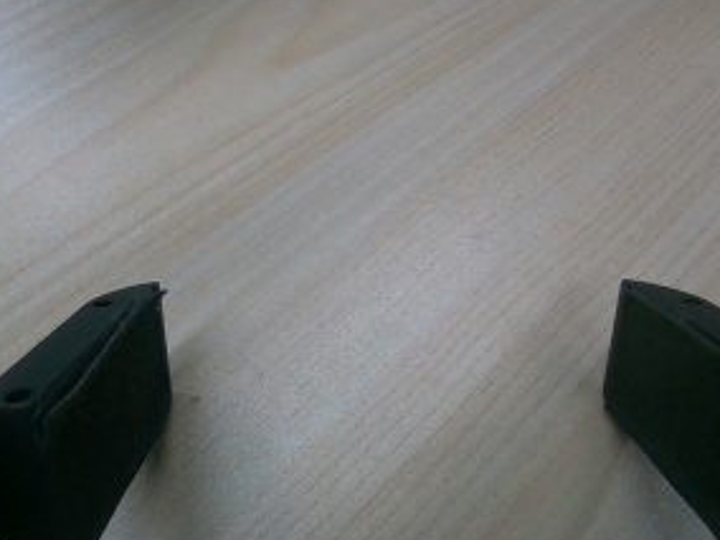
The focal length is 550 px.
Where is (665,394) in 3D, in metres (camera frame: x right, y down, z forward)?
(0.041, 0.017, 0.075)

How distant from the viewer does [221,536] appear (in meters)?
0.10

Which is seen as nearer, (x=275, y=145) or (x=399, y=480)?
(x=399, y=480)

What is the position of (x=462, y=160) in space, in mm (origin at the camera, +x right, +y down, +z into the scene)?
(25, -27, 138)

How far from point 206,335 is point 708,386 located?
8.7 cm

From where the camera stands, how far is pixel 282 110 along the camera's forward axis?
0.14 meters

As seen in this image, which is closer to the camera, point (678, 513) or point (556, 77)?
point (678, 513)

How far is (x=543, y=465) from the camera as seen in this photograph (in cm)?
10.3

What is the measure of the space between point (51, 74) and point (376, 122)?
3.54 inches

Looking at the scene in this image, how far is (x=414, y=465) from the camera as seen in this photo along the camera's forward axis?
4.02 inches

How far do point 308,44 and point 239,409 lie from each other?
0.10m

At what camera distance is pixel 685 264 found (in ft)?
0.41

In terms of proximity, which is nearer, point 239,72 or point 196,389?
point 196,389

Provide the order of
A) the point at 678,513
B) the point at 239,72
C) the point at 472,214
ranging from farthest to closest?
the point at 239,72 → the point at 472,214 → the point at 678,513

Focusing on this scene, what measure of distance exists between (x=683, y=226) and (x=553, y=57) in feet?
0.20

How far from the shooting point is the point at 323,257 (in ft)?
0.40

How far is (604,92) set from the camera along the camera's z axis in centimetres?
15.1

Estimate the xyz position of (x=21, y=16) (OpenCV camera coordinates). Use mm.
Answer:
(-100, -75, 159)

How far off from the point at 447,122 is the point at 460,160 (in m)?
0.01

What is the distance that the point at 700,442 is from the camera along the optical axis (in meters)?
0.07

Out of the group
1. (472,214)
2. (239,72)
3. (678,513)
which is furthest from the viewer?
(239,72)

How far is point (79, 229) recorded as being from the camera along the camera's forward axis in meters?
0.12

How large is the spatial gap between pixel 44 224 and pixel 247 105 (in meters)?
0.06
